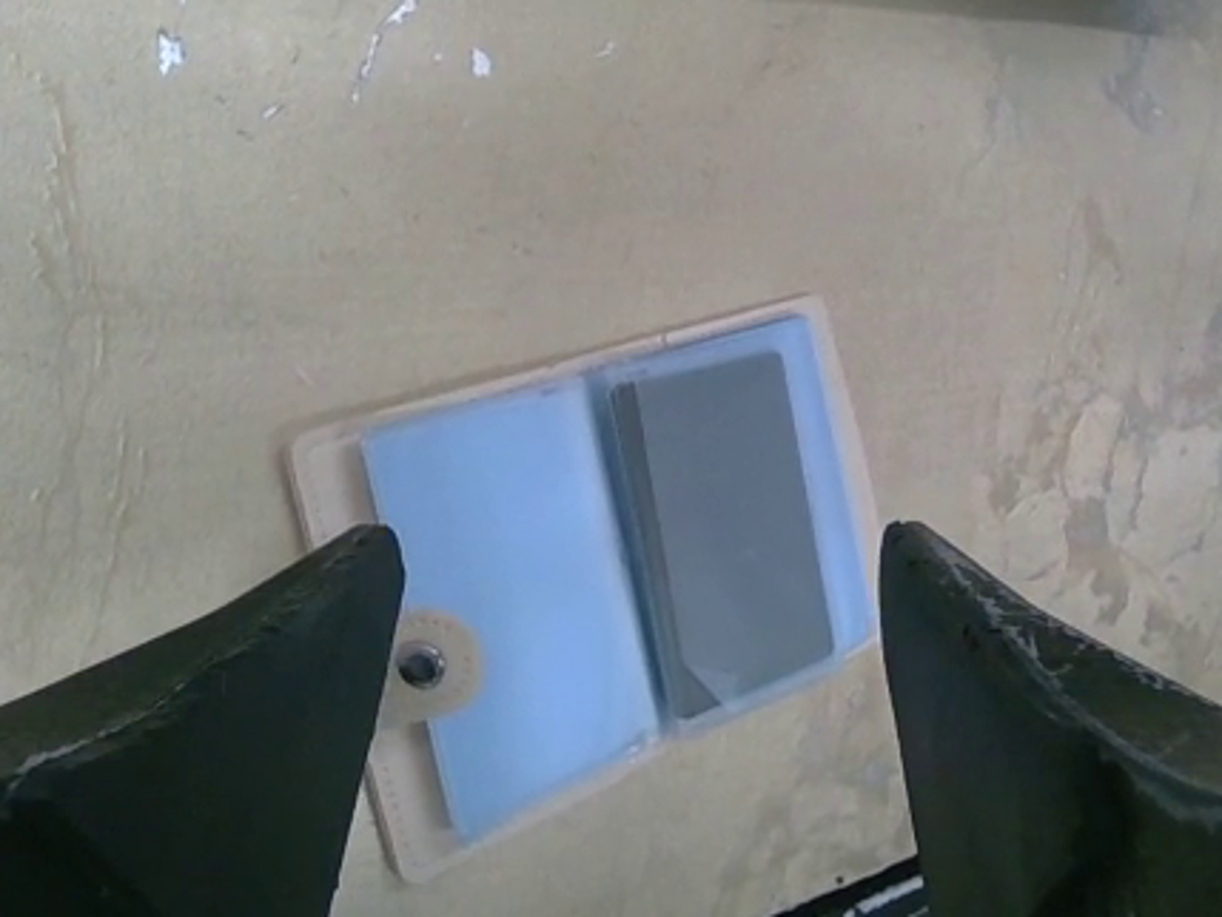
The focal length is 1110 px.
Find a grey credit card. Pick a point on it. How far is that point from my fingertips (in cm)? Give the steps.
Where the fingertips would meet: at (636, 549), depth: about 14.8 cm
Grey credit card: at (713, 465), depth: about 28.8 cm
Forward = object depth - fingertip depth = 28.8 - 14.8 = 14.0 cm
Right of the fingertips: about 1.2 cm
Down from the fingertips: about 0.2 cm
Straight-line distance = sqrt(forward^2 + right^2 + down^2) = sqrt(14.0^2 + 1.2^2 + 0.2^2) = 14.1 cm
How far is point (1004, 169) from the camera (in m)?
0.38
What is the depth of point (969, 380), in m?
0.36
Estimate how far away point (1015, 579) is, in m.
0.37
